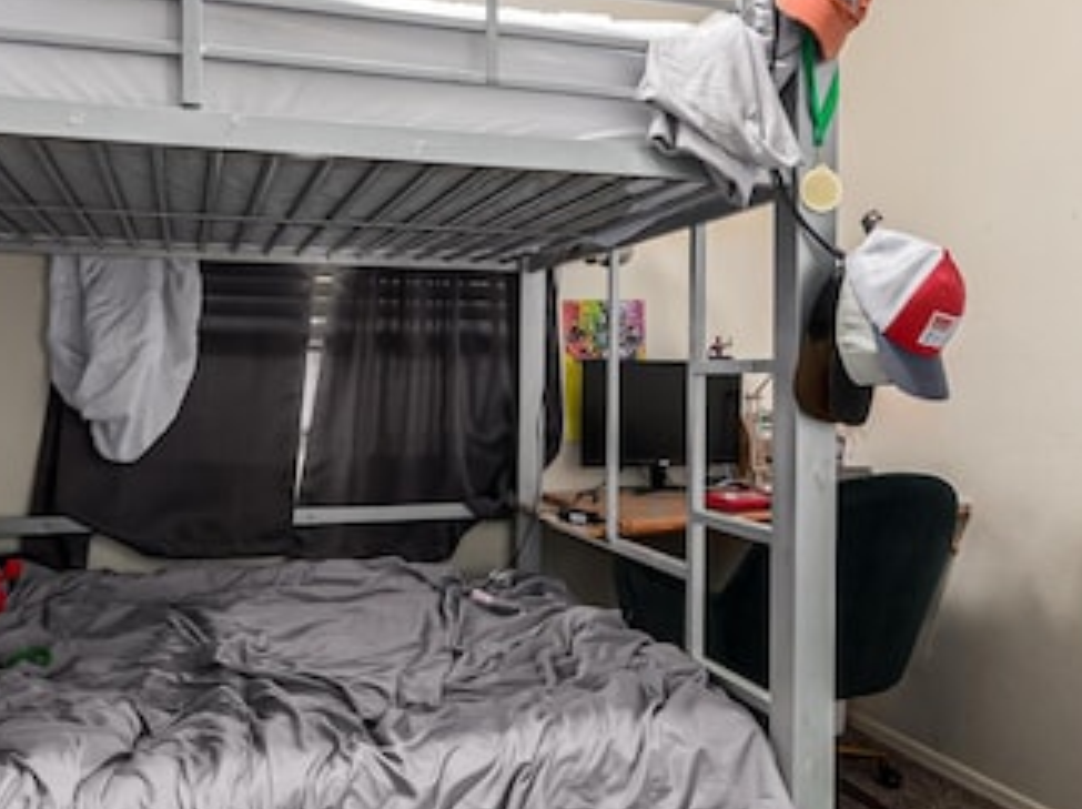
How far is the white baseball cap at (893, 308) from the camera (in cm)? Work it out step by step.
Opposite edges: (900, 230), (901, 393)
True size ≈ 25.7 cm
Apparent size = √((901 - 900)² + (393 - 230)²) = 163 px
Focal length ≈ 960 px
Depth = focal length × true size / apparent size = 960 × 25.7 / 163 = 151.4 cm
